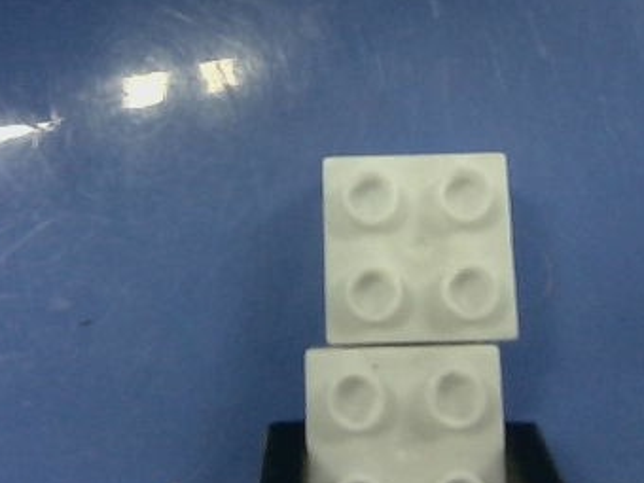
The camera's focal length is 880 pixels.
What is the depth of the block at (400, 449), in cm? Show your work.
Real span ~ 3.1 cm
Opposite edges: (310, 452), (503, 447)
Span in the image = sqrt((503 - 310)**2 + (452 - 447)**2) = 193 px
Distance from the camera = focal length * real span / span in the image = 880 * 3.1 / 193 = 14.1 cm
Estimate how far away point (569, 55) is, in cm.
17.7
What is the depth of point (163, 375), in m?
0.163
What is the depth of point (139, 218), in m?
0.170
